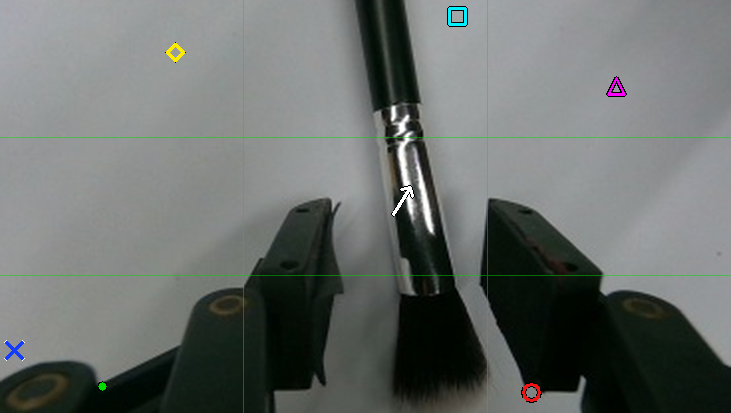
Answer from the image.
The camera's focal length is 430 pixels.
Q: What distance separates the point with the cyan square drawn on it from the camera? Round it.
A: 11 cm
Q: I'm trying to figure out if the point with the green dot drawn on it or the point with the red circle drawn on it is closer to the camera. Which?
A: the point with the green dot drawn on it
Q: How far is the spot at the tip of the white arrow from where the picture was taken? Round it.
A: 10 cm
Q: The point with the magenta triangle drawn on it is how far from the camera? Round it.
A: 12 cm
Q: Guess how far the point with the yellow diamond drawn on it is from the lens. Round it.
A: 11 cm
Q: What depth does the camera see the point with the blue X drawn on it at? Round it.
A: 11 cm
